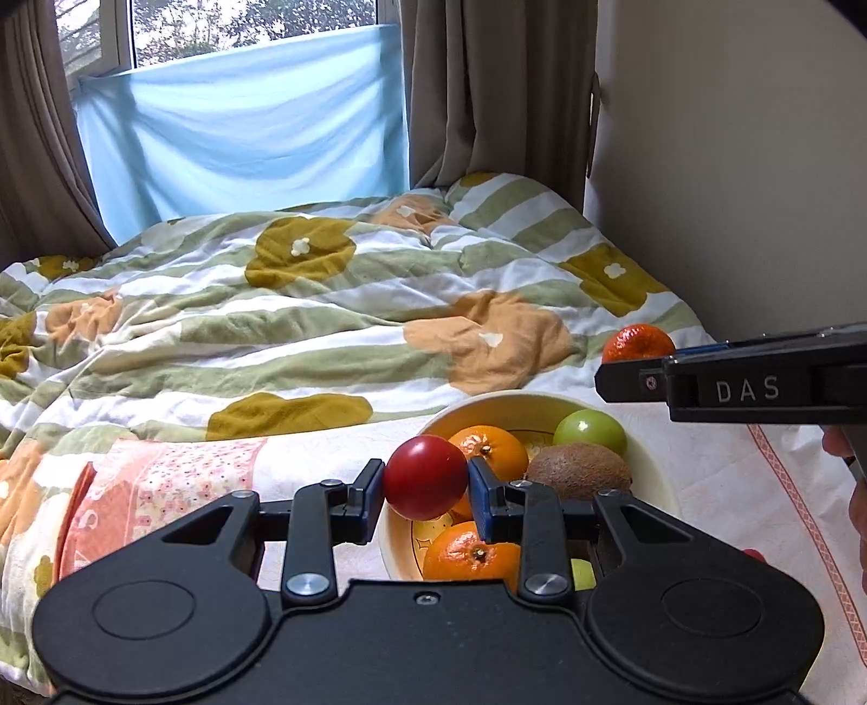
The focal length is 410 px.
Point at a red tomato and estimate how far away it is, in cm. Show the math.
Pixel: (426, 475)
Edge pixels: (393, 508), (455, 446)
Apparent span = sqrt((455 - 393)^2 + (508 - 446)^2) = 88 px
Physical span ≈ 3.0 cm
Distance from the camera = focal length * physical span / apparent span = 410 * 3.0 / 88 = 14.0 cm
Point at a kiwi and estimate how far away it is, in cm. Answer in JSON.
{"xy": [576, 470], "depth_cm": 20.8}
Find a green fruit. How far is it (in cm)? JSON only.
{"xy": [582, 427], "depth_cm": 25.9}
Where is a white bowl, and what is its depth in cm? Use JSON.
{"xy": [531, 415], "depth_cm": 30.8}
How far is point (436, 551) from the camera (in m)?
0.207
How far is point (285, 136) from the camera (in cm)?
113.6
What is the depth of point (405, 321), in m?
0.729
